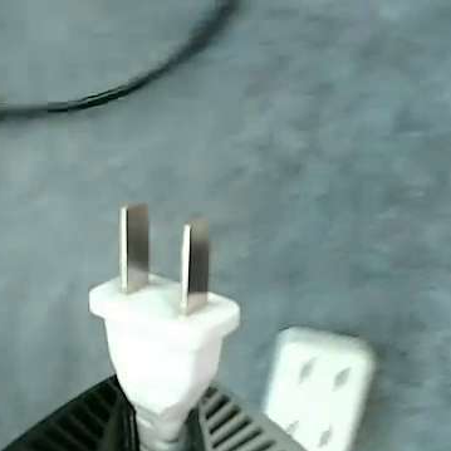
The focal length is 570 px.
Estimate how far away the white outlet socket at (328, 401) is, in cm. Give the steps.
Physical span ≈ 3.2 cm
Endpoints: (266, 385), (362, 411)
Apparent span = sqrt((362 - 266)^2 + (411 - 385)^2) = 99 px
Depth = focal length * physical span / apparent span = 570 * 3.2 / 99 = 18.4 cm
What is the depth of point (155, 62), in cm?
18.5
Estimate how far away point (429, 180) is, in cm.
18.4
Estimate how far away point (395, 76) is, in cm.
17.7
